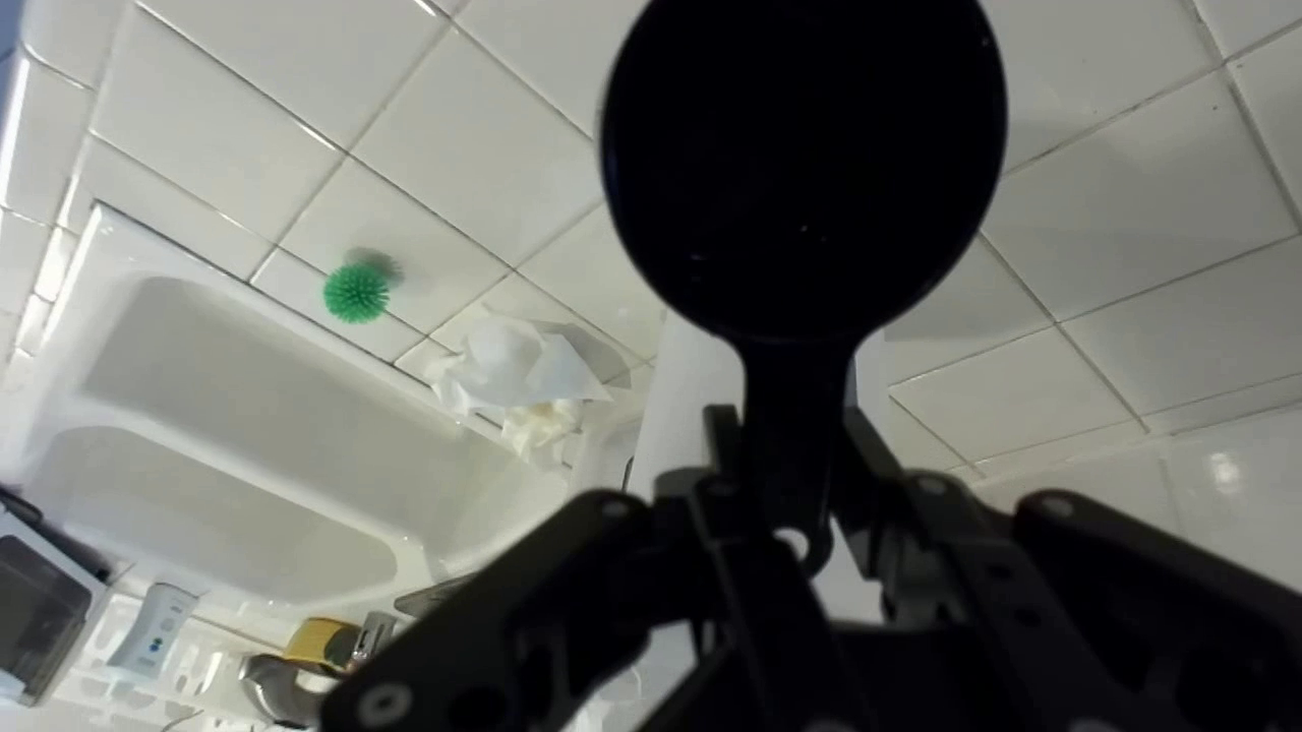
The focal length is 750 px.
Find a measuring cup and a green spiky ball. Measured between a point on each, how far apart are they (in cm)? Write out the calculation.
Measuring cup: at (803, 173), depth: about 14.9 cm
Green spiky ball: at (357, 293), depth: about 45.6 cm
Offset across the image: about 21.1 cm
Depth offset = 45.6 - 14.9 = 30.7 cm
Total distance = sqrt(offset across the image^2 + depth offset^2) = sqrt(21.1^2 + 30.7^2) = 37.3 cm
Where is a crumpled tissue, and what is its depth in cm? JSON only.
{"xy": [514, 360], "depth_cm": 48.6}
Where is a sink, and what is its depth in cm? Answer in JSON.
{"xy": [235, 367], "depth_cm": 74.8}
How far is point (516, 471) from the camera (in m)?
0.81
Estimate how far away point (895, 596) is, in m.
0.13
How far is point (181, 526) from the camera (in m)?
1.03
